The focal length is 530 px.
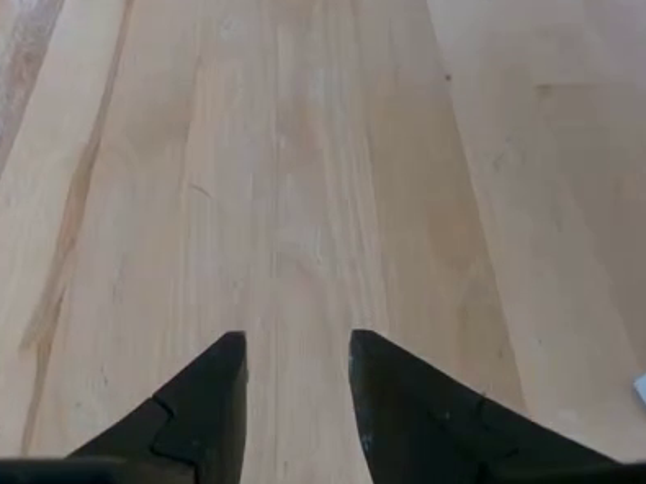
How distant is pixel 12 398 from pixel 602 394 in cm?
22.6

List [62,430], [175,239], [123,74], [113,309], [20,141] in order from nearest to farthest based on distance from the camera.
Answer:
[62,430]
[113,309]
[175,239]
[20,141]
[123,74]

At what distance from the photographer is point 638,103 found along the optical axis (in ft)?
1.003

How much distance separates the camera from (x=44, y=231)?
0.762 feet

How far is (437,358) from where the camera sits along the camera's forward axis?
0.215m

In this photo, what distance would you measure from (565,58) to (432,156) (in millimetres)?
113

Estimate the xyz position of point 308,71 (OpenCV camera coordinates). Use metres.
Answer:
(-0.010, -0.097, 0.306)

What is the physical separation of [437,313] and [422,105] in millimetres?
123

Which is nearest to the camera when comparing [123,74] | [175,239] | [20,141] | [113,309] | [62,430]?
[62,430]

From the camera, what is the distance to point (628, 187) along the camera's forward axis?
272 millimetres

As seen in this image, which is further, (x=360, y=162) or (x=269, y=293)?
(x=360, y=162)

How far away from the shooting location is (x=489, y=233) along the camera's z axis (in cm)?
25.1

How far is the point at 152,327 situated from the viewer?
21.1 cm

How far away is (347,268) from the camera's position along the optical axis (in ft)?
0.769

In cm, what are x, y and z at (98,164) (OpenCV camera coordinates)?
(-11.5, -4.0, 25.7)

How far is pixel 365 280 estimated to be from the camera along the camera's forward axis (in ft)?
0.761

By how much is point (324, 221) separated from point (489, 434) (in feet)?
0.608

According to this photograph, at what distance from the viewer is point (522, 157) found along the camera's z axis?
0.279 m

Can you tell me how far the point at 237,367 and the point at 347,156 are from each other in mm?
199

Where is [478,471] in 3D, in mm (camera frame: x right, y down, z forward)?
(17, 25, 60)

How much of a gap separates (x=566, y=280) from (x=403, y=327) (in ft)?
0.246
